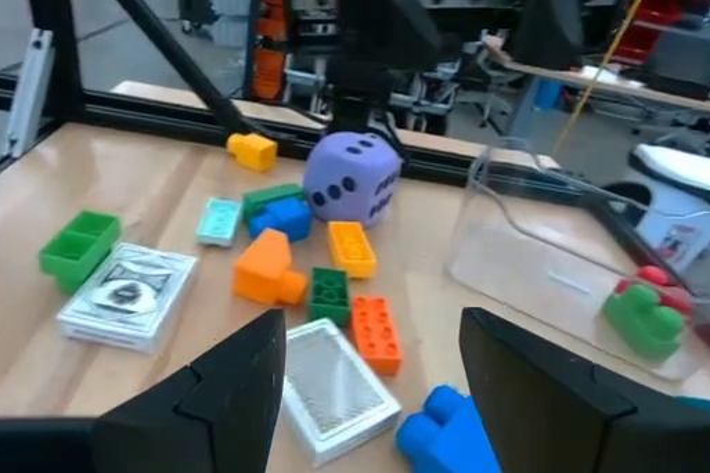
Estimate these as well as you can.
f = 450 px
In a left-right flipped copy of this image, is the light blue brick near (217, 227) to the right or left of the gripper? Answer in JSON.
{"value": "right"}

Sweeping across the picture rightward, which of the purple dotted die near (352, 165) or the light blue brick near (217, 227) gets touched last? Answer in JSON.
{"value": "the purple dotted die"}

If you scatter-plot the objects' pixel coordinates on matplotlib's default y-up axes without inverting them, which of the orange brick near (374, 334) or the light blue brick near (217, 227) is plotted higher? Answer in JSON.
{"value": "the orange brick"}

